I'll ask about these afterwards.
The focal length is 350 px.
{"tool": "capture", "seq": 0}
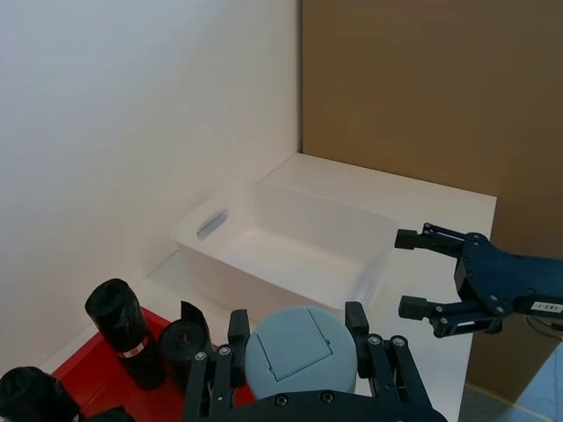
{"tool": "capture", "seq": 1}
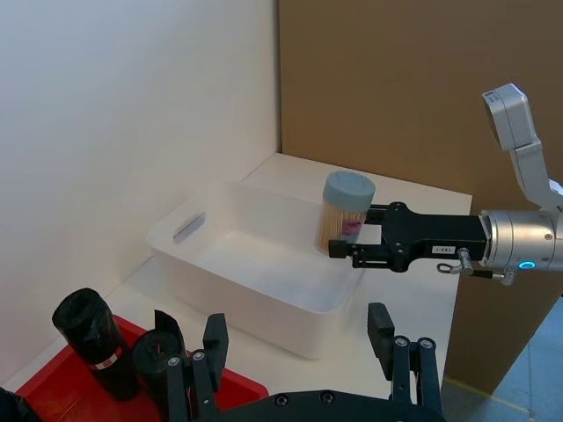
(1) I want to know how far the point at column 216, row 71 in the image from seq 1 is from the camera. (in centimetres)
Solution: 65.1
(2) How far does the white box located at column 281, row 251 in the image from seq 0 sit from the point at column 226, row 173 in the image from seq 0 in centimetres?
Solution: 20.4
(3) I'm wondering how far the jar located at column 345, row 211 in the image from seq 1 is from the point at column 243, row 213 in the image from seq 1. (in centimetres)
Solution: 32.4
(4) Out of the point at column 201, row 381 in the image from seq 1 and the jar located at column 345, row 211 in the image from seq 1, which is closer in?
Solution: point at column 201, row 381 in the image from seq 1
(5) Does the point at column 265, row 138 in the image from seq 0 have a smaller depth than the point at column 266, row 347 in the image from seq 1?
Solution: No.
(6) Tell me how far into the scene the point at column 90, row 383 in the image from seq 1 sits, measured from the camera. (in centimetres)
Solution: 42.5
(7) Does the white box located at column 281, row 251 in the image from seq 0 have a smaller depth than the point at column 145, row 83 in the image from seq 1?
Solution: No.
